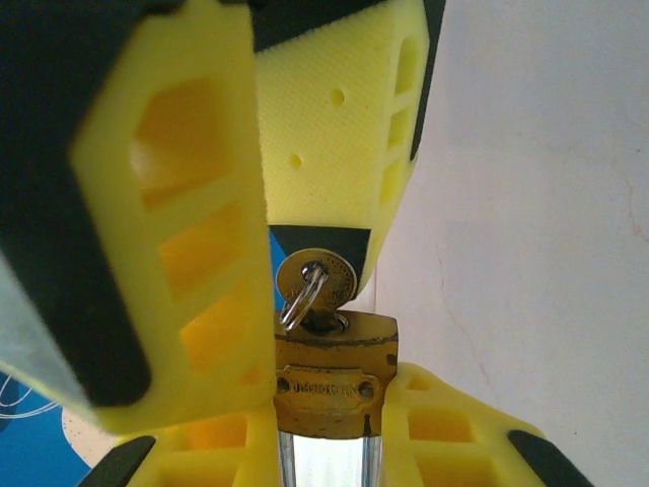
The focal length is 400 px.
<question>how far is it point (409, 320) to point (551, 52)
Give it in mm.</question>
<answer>310 millimetres</answer>
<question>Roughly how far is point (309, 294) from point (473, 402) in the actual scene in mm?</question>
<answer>38 millimetres</answer>
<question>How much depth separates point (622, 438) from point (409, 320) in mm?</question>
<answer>281 millimetres</answer>
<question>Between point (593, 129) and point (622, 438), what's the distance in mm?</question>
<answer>159 millimetres</answer>
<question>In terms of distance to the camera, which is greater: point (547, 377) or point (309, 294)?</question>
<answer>Point (547, 377)</answer>
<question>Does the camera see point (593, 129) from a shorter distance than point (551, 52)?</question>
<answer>Yes</answer>
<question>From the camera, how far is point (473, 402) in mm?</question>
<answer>74 millimetres</answer>
